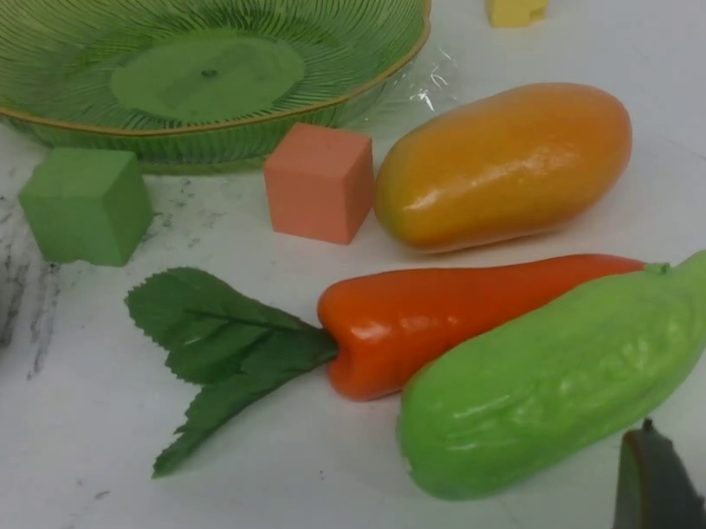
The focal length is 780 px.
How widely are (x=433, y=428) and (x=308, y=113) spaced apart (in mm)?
179

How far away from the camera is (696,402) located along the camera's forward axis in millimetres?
266

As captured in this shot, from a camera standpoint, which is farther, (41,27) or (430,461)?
(41,27)

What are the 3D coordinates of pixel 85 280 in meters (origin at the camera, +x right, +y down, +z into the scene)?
(-0.108, 0.007, 0.332)

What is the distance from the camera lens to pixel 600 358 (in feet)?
0.743

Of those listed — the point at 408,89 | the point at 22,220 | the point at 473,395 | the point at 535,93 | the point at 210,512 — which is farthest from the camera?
the point at 408,89

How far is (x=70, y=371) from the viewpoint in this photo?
11.60 inches

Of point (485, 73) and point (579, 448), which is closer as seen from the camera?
point (579, 448)

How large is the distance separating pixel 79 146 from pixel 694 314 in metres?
0.265

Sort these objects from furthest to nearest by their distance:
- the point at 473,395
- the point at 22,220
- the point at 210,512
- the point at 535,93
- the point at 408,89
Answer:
the point at 408,89, the point at 22,220, the point at 535,93, the point at 210,512, the point at 473,395

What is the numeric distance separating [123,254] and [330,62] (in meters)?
0.186

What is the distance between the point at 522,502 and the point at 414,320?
6.7 cm

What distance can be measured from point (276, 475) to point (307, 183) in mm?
123

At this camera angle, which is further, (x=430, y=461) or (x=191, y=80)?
(x=191, y=80)

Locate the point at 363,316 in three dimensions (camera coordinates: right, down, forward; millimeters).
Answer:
(3, 17, 253)

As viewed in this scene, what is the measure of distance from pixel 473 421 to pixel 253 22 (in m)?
0.352

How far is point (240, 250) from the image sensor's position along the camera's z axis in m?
0.342

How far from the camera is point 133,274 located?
1.094 feet

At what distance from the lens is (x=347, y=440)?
10.36 inches

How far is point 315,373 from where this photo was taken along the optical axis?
285mm

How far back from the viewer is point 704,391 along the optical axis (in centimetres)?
26.9

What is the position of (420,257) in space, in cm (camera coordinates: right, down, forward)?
(2.8, -0.3, 33.0)

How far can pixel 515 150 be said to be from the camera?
299 millimetres
